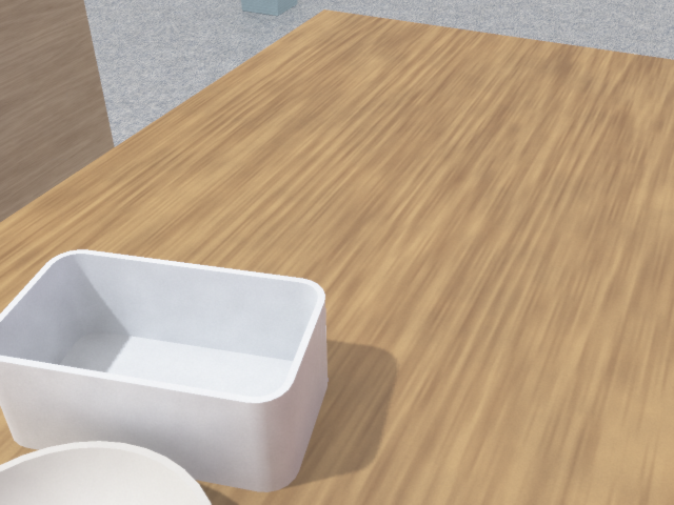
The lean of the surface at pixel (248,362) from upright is 90 deg.
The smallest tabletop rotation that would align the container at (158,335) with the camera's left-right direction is 13 deg.
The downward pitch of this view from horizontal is 36 deg.
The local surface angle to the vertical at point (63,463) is 24 deg.
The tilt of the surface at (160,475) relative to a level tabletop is 67 deg.
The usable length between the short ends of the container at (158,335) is 12.0 cm.
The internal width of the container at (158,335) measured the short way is 6.7 cm.
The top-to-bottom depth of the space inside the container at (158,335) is 4.7 cm.
